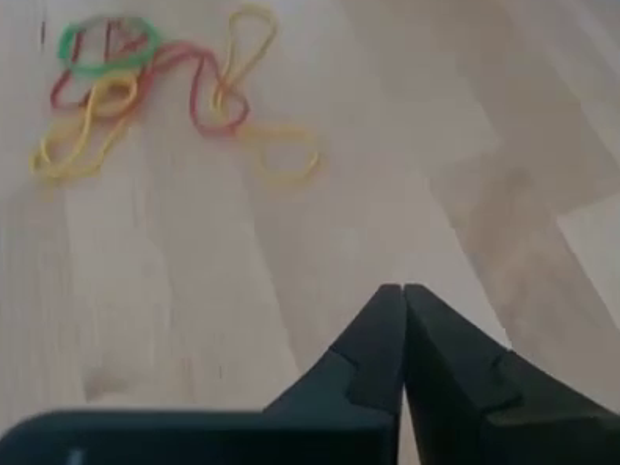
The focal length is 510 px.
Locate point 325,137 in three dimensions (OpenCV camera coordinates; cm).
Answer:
(0.9, -5.3, 28.4)

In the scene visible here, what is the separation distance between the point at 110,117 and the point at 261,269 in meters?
0.14

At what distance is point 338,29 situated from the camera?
320 mm

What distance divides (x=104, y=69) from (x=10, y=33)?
0.281 feet

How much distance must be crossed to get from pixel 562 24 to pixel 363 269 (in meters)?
0.20

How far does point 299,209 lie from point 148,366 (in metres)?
0.10

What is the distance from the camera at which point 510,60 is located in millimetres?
291

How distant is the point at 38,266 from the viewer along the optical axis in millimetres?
271

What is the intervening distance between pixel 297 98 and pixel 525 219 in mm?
145

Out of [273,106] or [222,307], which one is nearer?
[222,307]

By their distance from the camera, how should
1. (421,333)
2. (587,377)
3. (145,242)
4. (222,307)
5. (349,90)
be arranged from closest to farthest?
(421,333) < (587,377) < (222,307) < (145,242) < (349,90)

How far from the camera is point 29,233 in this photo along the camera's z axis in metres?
0.28

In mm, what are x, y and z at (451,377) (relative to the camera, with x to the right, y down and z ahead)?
(20, 21, 72)

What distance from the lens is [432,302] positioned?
0.314 feet

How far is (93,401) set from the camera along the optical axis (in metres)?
0.23

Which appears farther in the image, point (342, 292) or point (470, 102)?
point (470, 102)

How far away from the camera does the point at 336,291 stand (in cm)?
24.2

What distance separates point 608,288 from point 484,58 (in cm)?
15.1

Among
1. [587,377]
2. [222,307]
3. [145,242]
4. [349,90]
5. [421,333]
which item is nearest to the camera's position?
[421,333]

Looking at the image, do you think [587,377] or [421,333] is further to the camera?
[587,377]

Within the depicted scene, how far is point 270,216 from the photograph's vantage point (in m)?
0.27

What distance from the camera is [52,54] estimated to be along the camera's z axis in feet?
1.12

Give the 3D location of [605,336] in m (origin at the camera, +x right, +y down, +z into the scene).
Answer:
(0.131, 0.046, 0.215)
